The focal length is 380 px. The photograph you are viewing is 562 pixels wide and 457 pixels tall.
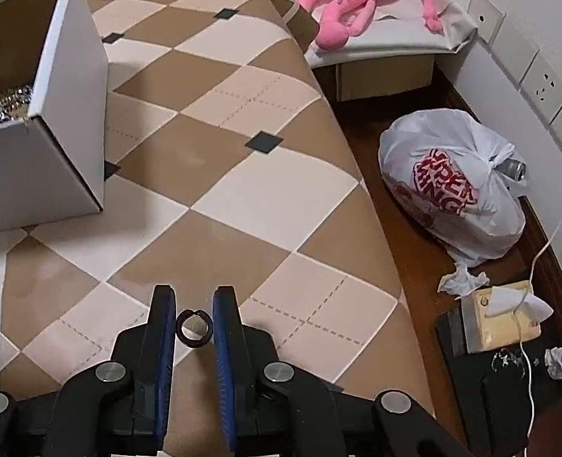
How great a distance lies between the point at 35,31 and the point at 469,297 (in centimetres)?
63.4

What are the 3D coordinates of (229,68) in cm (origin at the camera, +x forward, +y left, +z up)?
(21.0, 2.8, 9.4)

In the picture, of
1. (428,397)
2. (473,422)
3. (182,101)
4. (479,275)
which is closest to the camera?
(428,397)

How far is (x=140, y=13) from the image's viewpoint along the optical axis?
238 millimetres

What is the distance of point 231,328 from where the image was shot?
9.5 centimetres

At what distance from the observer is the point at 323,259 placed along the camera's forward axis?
0.529ft

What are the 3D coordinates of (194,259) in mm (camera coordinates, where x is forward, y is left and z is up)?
(159, 36, -13)

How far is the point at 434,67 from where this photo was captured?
2.445 ft

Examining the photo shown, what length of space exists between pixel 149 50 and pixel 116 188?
0.108m

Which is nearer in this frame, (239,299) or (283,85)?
(239,299)

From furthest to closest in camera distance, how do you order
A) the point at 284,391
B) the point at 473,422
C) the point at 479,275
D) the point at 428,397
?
1. the point at 479,275
2. the point at 473,422
3. the point at 428,397
4. the point at 284,391

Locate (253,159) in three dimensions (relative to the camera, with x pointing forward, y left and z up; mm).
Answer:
(182, 13, 33)

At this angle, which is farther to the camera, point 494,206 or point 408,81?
point 408,81

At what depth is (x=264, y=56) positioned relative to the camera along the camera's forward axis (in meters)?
0.215

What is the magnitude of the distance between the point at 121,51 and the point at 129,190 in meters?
0.115

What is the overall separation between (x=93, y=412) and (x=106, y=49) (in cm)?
23.9

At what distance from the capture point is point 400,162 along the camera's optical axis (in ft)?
1.974

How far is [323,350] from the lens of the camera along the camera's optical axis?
145 millimetres

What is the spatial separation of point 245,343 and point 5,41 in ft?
0.742

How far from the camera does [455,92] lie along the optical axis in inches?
28.54

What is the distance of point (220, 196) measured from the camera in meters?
0.173

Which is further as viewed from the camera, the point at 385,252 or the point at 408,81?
the point at 408,81

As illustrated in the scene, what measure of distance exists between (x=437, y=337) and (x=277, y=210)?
0.526 m
